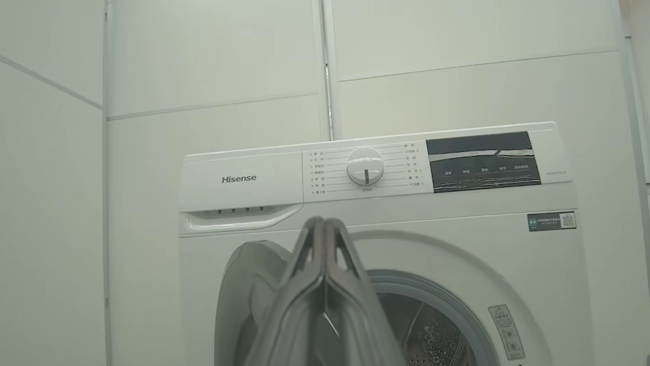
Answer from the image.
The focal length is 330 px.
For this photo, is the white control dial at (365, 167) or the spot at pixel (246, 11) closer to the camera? the white control dial at (365, 167)
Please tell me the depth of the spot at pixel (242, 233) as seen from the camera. 37.3 cm
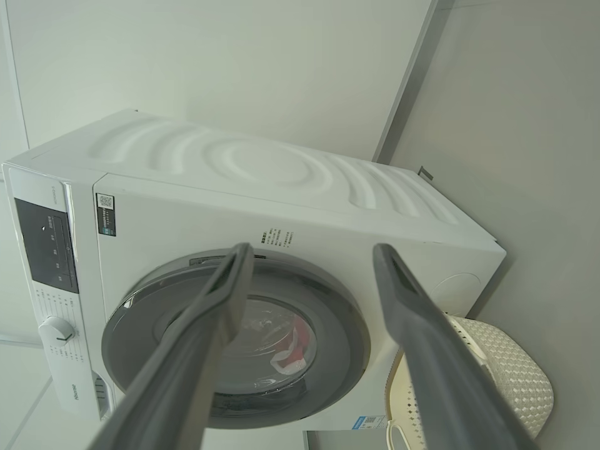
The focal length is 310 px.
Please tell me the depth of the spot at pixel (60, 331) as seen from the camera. 40.4 cm
